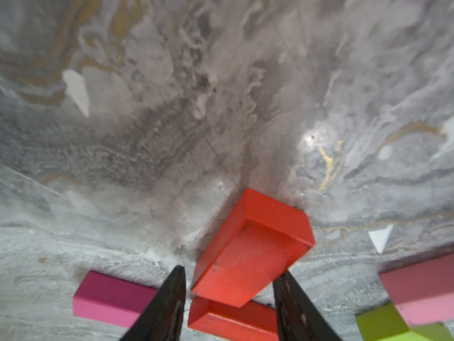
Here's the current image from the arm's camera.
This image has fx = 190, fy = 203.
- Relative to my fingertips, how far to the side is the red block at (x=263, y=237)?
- right by 1.1 centimeters
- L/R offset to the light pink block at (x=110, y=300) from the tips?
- left by 7.2 centimeters
